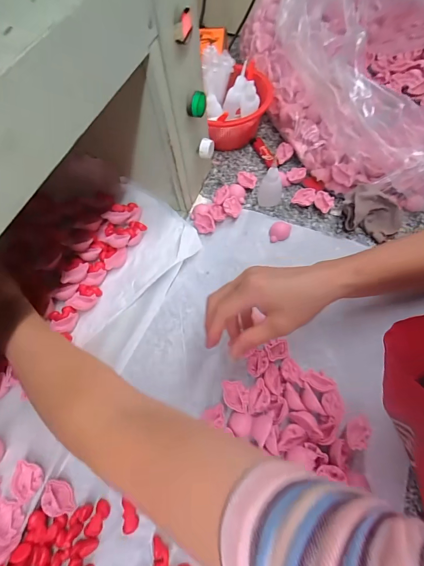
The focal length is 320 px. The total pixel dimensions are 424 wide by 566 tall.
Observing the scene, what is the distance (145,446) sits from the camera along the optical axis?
19.6 centimetres

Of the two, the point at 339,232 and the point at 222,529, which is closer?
the point at 222,529

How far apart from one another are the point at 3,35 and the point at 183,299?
304 millimetres

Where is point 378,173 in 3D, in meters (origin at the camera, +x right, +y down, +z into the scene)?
(0.239, -0.158, 0.454)

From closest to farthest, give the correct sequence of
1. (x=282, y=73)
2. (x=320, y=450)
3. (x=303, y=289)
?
(x=303, y=289) < (x=320, y=450) < (x=282, y=73)

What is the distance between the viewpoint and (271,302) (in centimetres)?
28.1

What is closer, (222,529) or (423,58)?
(222,529)

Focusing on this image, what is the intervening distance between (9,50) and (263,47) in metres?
0.51

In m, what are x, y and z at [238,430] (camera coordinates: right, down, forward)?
(0.028, 0.158, 0.337)

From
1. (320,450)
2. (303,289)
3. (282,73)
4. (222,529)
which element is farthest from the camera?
(282,73)

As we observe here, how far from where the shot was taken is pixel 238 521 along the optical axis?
0.481 feet

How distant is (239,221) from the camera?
1.561 feet

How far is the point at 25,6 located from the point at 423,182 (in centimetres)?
48.4

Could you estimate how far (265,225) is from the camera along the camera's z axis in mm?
469

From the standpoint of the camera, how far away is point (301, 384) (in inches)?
13.73

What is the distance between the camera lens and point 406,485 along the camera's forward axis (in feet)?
1.02

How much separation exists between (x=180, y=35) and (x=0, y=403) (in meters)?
0.43

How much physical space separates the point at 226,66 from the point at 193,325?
1.333 feet

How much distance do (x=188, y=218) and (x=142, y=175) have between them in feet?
0.30

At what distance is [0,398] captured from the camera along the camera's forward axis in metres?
0.36

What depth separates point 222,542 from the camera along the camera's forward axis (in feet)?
0.48

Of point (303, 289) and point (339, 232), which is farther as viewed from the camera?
point (339, 232)

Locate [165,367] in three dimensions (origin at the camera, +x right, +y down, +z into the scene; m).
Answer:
(-0.057, 0.103, 0.387)
